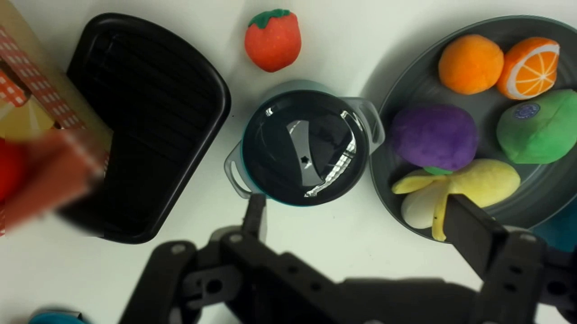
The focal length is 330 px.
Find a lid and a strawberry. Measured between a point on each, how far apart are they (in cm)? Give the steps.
Lid: pixel (281, 153), depth ≈ 29.1 cm
Strawberry: pixel (272, 42), depth ≈ 29.8 cm
Difference in the image plane ≈ 10.0 cm
Depth difference = 29.8 − 29.1 = 0.7 cm
Total distance = √(difference in the image plane² + depth difference²) = √(10.0² + 0.7²) = 10.0 cm
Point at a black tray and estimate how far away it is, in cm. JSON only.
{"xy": [216, 117], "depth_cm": 34.3}
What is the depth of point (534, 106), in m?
0.325
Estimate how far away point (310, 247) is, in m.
0.443
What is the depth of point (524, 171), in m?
0.393
